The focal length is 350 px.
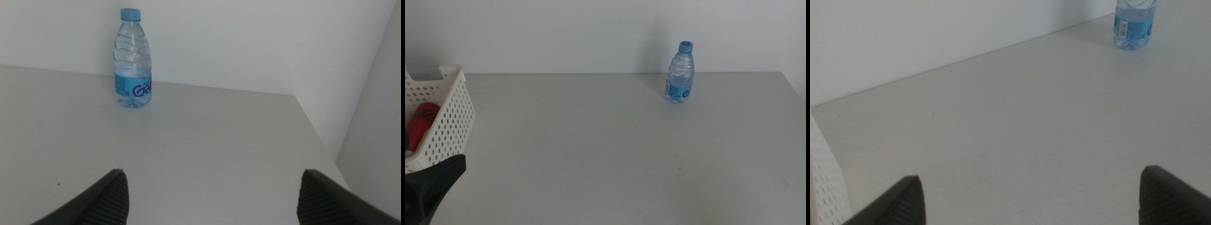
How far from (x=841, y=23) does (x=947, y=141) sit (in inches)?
9.47

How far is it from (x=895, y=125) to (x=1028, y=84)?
221mm

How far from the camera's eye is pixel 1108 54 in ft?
2.066

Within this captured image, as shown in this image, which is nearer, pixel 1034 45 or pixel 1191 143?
pixel 1191 143

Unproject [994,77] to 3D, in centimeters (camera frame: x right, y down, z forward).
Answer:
(-2.8, -6.1, 62.0)

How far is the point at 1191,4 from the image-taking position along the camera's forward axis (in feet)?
2.401

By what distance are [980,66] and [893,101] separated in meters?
0.161

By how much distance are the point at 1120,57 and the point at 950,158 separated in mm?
343

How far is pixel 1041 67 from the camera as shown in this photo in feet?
2.048

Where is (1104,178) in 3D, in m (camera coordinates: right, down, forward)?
(0.114, 0.080, 0.426)

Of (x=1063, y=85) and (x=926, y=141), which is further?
(x=1063, y=85)

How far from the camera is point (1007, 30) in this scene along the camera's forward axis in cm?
66.1

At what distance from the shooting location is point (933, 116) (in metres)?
0.558

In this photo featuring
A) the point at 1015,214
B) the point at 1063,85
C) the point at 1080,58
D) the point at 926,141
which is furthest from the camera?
the point at 1080,58

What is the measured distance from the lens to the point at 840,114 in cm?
59.6

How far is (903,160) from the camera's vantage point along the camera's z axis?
1.626ft

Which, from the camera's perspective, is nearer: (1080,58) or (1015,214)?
(1015,214)

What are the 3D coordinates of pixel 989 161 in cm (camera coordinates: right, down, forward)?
(-2.7, 6.6, 47.1)

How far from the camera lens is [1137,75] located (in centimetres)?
57.1

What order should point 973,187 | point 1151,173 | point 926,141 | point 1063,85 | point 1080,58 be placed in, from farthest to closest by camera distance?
point 1080,58 → point 1063,85 → point 926,141 → point 973,187 → point 1151,173

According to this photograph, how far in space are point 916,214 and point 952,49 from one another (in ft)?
1.822

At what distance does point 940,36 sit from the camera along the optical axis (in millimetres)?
617

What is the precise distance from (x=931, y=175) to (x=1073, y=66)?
307mm
